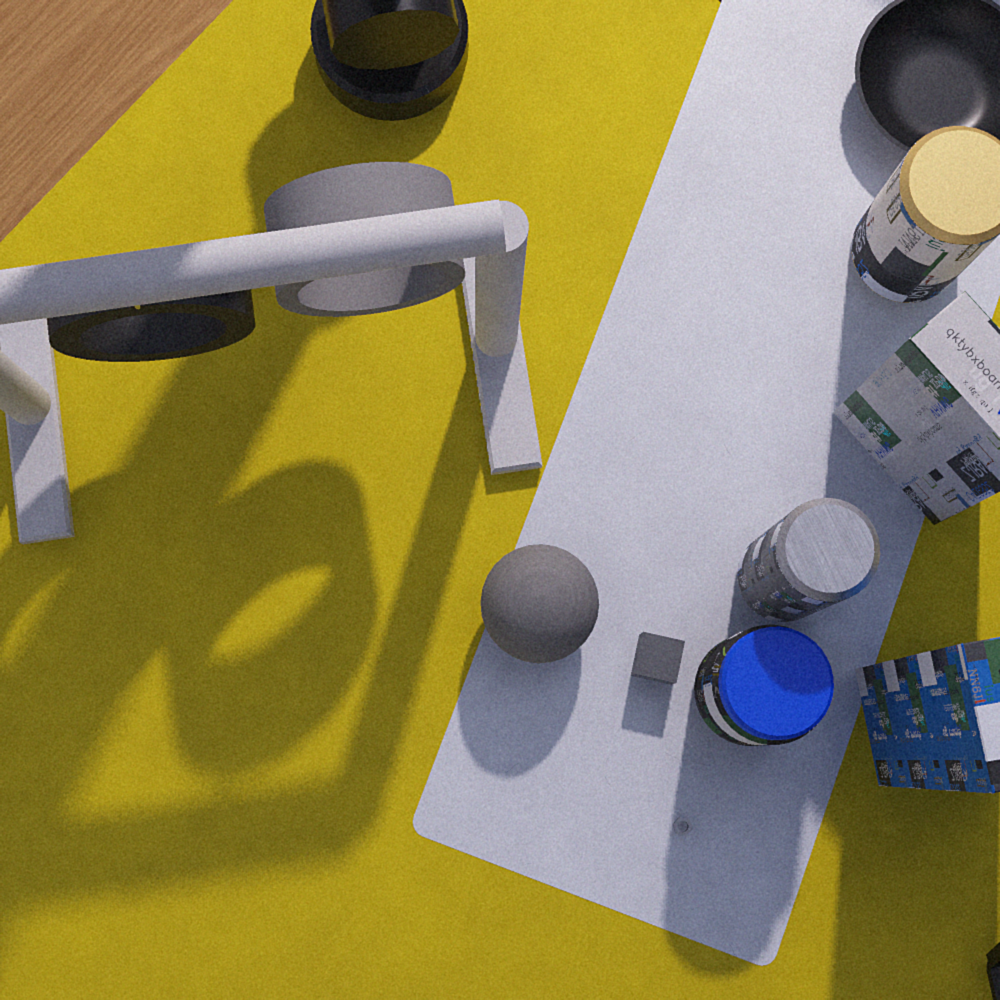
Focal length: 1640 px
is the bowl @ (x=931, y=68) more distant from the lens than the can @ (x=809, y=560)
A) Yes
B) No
A
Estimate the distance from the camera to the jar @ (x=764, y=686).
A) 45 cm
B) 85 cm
B
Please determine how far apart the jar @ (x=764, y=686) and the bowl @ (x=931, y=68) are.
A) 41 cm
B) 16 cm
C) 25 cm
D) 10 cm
A
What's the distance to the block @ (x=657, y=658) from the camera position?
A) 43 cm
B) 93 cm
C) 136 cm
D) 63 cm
B
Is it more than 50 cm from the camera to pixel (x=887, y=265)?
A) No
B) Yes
B
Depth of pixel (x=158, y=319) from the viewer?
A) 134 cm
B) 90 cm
B
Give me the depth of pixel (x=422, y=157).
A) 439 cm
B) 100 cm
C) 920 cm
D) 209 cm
B
